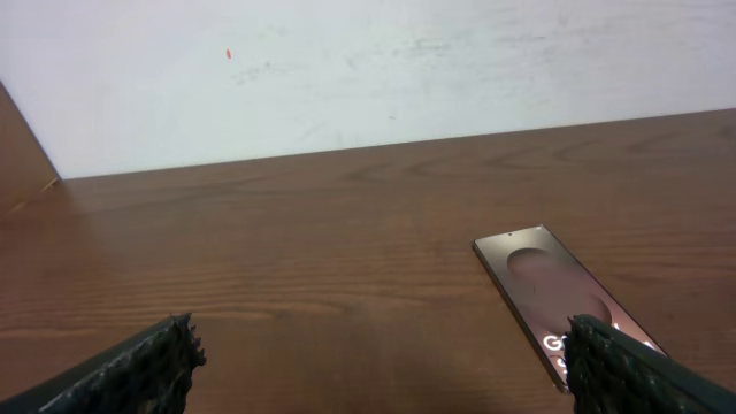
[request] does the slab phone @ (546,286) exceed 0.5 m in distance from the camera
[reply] no
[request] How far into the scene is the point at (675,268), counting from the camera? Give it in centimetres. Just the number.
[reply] 32.0
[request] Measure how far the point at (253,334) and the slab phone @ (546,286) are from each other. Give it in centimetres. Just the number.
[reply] 24.6
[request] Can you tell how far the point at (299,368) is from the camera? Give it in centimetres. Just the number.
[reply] 27.7
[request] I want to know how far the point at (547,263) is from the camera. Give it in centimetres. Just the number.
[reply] 32.8
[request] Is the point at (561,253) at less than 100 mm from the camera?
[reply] no
